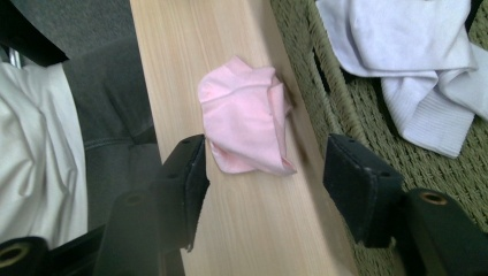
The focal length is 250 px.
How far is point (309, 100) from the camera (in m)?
0.269
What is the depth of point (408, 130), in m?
0.263
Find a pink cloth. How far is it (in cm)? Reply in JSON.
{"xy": [244, 105], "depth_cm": 28.0}
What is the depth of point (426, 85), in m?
0.248
